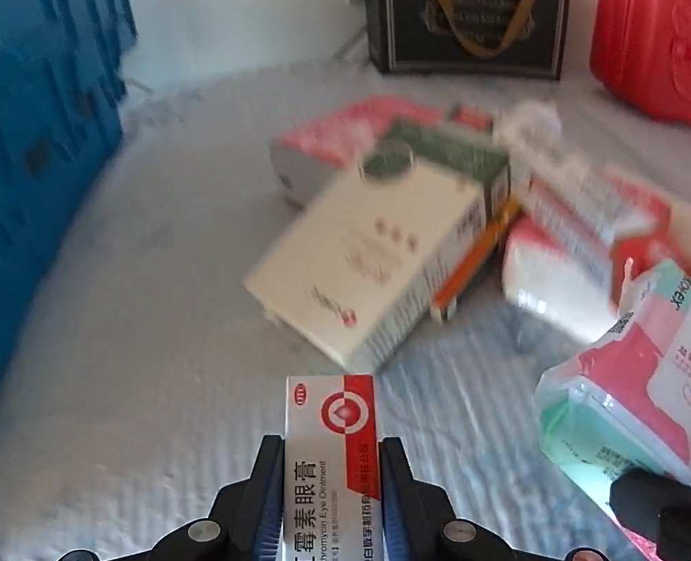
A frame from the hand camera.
* **the spot at <300, 87> vs the spot at <69, 359> farther:** The spot at <300, 87>
* **the ointment box at <331, 489> distance to camera:** 9.8 cm
* **the bed at <148, 391> z-depth:** 21.3 cm
* **the spot at <336, 249> rearward offset from the pack at <681, 391>:** 12.4 cm
* **camera depth of the spot at <458, 276>:** 22.1 cm
* **the spot at <462, 161> distance to camera:** 21.4 cm
* **lens-to-spot at <46, 72> distance:** 22.5 cm
